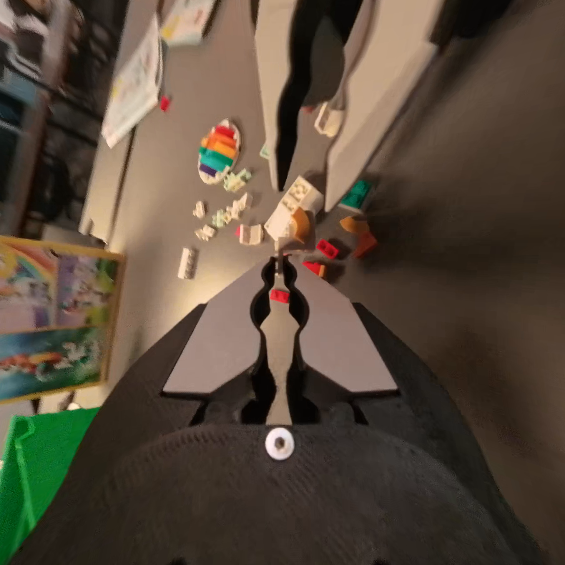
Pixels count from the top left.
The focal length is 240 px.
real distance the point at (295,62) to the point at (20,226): 93 inches
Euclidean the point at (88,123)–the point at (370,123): 186 inches
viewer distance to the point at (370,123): 4 inches
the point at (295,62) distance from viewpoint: 4 inches
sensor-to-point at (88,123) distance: 129 inches
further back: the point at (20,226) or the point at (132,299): The point at (20,226)
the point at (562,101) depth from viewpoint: 4 inches
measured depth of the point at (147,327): 12 inches
